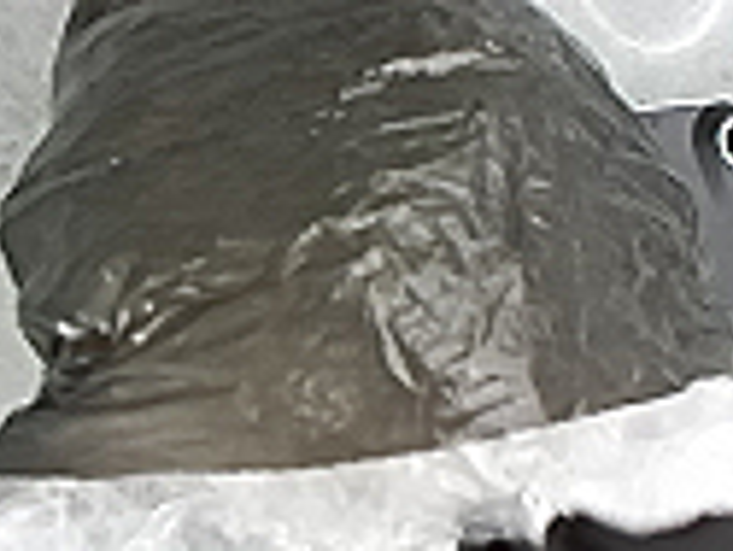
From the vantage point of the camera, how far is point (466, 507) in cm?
12.6

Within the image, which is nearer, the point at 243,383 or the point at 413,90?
the point at 243,383

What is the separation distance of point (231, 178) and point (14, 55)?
65.5 cm

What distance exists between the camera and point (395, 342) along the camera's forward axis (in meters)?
0.12

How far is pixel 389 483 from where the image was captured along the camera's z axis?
0.426ft

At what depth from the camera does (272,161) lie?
146 millimetres

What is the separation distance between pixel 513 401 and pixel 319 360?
0.147 feet

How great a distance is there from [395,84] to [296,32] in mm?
42

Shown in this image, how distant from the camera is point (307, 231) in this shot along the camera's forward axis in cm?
13.1

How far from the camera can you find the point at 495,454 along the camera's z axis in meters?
0.12

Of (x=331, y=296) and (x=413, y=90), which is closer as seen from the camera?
(x=331, y=296)

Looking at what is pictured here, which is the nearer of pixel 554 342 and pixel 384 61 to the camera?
pixel 554 342

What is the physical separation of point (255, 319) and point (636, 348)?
105 mm

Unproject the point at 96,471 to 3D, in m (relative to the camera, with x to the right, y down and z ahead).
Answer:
(-0.068, 0.050, 0.140)

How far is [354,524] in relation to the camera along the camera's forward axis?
13.8 centimetres

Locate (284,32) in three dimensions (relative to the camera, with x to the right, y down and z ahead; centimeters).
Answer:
(-2.7, -8.0, 17.8)

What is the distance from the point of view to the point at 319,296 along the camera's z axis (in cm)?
12.5

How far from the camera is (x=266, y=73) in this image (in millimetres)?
168

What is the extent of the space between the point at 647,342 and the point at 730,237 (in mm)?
450

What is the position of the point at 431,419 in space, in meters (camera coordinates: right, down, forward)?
(0.014, 0.031, 0.116)
